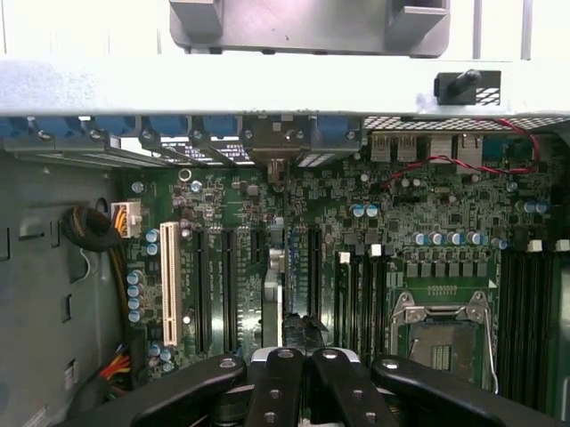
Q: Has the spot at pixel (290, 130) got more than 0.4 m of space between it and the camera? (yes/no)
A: No.
